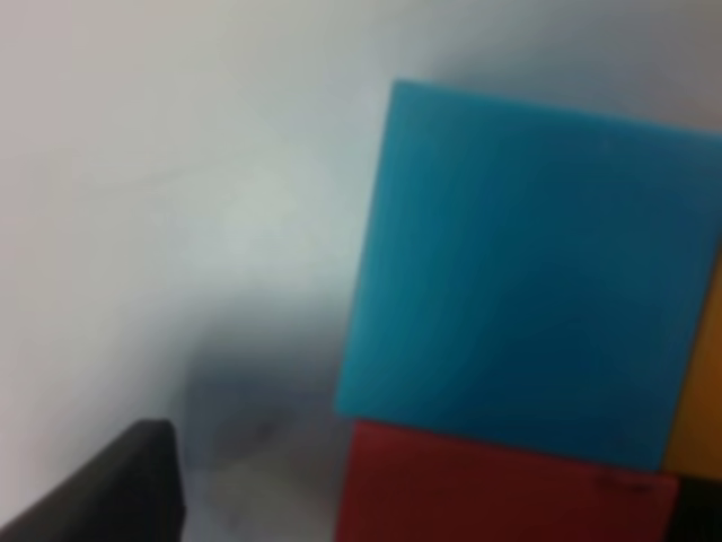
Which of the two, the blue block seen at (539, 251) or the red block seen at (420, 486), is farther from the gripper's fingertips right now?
the blue block
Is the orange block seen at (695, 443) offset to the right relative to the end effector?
yes
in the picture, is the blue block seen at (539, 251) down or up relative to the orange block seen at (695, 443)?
up
